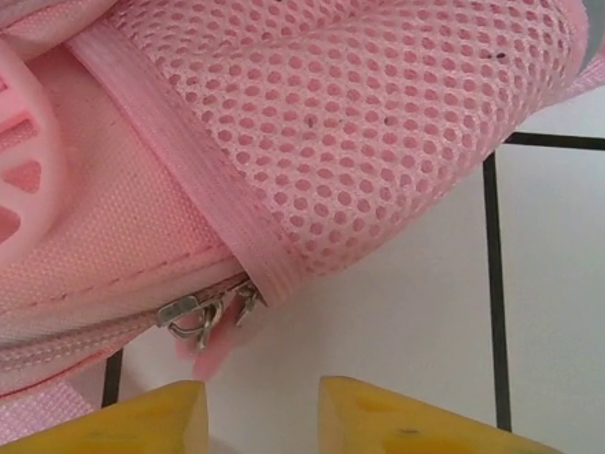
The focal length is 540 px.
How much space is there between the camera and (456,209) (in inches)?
6.08

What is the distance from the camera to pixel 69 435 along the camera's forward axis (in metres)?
0.070

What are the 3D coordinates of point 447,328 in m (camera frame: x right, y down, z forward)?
(0.038, 0.026, 0.147)

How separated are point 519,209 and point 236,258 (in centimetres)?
9.5

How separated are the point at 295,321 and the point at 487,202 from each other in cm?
6.4

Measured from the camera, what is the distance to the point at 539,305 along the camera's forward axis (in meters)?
0.151

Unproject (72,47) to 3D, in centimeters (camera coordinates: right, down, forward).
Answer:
(-4.2, -3.3, 9.4)

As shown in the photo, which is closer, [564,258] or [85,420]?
[85,420]

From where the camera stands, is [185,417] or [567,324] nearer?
[185,417]

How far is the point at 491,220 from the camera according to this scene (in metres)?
0.155

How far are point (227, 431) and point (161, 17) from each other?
97 millimetres

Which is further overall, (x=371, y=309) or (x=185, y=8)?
(x=371, y=309)

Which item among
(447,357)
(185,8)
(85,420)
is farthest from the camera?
(447,357)

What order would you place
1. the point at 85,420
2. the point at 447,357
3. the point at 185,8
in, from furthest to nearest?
1. the point at 447,357
2. the point at 185,8
3. the point at 85,420

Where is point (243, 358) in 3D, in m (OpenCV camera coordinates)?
(-0.015, 0.033, 0.138)

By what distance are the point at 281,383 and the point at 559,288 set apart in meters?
0.079

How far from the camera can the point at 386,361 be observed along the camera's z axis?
0.468 feet

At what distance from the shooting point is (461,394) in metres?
0.143

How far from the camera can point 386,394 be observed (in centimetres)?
8.4

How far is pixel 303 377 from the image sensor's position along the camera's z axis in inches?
5.47

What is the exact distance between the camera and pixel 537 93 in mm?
111

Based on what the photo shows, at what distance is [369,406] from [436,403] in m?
0.069
